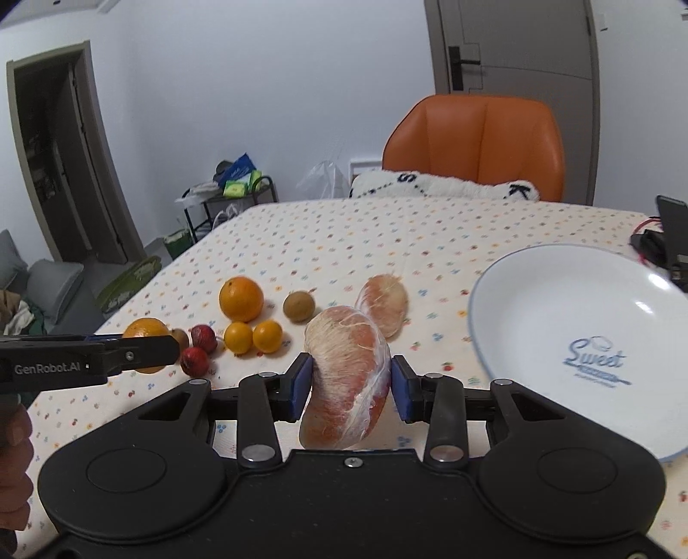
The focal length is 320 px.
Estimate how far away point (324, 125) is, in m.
1.600
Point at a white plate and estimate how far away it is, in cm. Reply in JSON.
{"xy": [584, 327], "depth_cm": 20.1}
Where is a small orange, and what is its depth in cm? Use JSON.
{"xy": [240, 297], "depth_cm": 26.2}
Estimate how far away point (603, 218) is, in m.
0.354
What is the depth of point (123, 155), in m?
1.956
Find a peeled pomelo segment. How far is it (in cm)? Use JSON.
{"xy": [383, 299], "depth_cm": 25.1}
